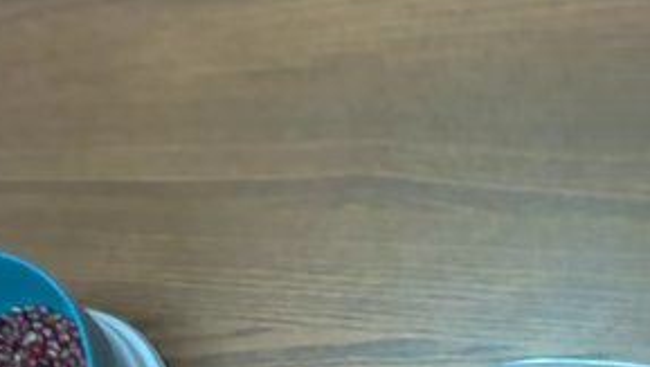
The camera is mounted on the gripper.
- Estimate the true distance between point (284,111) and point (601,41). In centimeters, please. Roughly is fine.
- 20 cm
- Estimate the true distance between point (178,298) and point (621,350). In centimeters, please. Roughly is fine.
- 26 cm
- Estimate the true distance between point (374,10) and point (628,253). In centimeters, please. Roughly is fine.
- 24 cm
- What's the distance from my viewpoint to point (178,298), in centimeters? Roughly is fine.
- 45 cm
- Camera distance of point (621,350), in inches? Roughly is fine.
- 14 in
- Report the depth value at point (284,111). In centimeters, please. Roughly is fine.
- 49 cm
